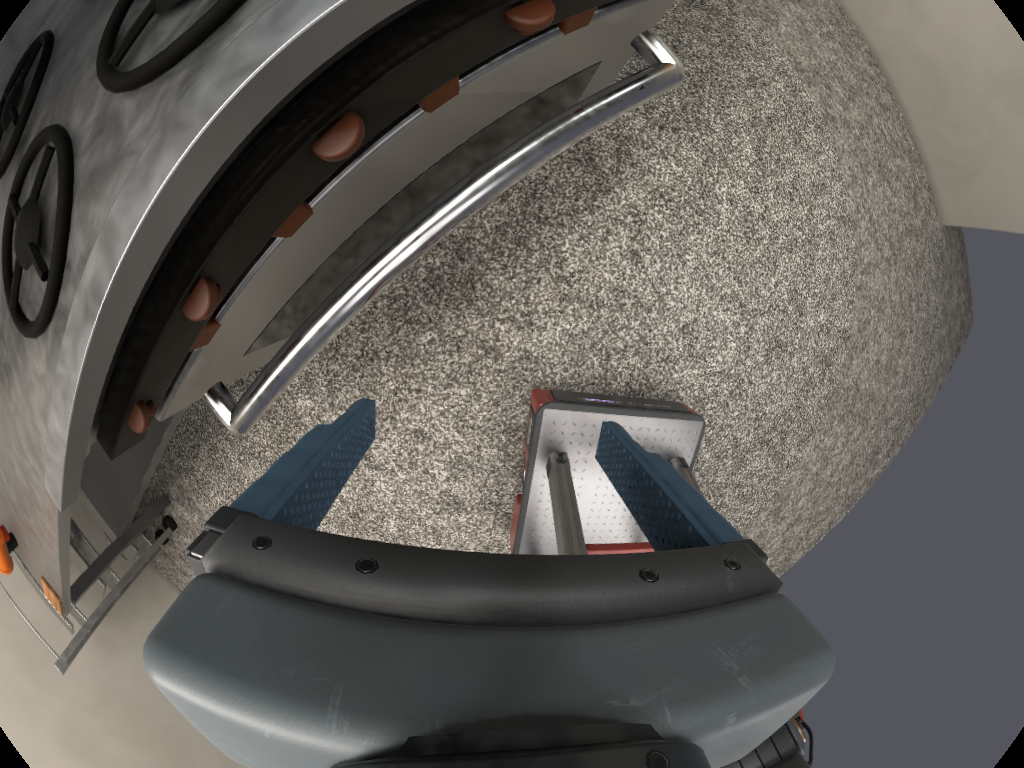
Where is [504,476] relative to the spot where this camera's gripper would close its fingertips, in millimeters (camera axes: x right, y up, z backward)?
(-12, -288, -1031)

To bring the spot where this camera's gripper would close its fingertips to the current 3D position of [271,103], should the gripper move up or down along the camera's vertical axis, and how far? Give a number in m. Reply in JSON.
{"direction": "up", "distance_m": 0.222}

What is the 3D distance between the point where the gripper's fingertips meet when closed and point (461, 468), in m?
1.055

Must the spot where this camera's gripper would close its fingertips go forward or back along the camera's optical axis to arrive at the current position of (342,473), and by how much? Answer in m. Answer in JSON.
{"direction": "back", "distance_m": 0.062}

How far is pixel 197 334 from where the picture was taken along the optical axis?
0.370 metres

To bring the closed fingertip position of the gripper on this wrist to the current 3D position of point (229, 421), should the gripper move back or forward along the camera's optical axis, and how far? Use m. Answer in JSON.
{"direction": "forward", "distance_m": 0.308}

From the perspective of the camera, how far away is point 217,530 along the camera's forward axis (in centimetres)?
7.0

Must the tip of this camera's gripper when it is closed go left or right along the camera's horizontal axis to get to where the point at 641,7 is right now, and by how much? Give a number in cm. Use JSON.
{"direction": "right", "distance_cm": 20.9}

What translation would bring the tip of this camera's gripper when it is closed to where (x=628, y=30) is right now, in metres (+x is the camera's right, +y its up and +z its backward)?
(0.211, 0.626, -0.197)

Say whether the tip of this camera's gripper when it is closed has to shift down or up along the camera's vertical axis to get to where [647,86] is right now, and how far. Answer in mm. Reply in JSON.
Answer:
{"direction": "up", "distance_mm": 470}

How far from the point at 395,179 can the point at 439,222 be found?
0.476 ft

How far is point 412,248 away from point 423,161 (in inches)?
7.18

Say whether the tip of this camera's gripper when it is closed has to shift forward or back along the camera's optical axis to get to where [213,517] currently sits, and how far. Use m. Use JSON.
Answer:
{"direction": "back", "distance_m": 0.133}

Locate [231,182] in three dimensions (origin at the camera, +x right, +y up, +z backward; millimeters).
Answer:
(-274, 197, -252)

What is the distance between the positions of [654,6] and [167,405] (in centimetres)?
104.1

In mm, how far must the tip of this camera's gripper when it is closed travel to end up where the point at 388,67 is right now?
328

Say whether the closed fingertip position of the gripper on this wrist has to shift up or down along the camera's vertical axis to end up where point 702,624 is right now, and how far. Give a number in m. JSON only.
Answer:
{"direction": "down", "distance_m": 0.019}

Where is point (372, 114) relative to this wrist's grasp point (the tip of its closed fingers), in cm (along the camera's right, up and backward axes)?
(-12.6, 29.6, -7.8)

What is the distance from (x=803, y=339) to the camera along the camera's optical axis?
1.165 meters

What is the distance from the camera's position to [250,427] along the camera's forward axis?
536mm
